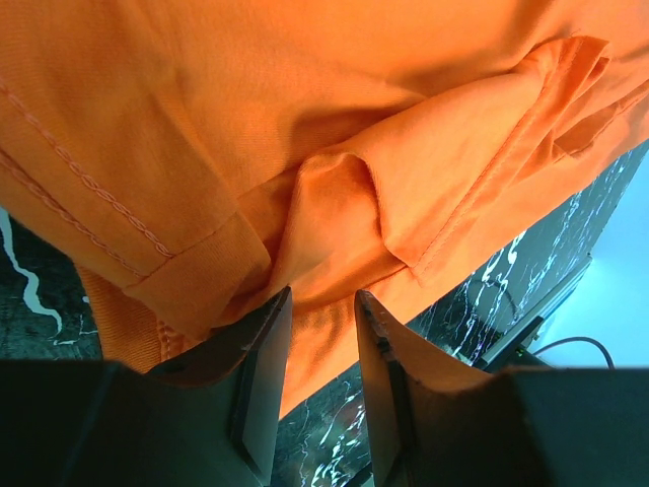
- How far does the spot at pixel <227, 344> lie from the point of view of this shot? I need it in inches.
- 3.5 inches.
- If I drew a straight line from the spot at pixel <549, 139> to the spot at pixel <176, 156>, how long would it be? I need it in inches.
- 7.8 inches.
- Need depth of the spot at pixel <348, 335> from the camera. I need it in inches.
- 7.0 inches.
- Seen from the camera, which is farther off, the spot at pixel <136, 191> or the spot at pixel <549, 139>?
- The spot at pixel <549, 139>.
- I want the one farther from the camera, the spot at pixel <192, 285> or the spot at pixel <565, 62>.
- The spot at pixel <565, 62>.
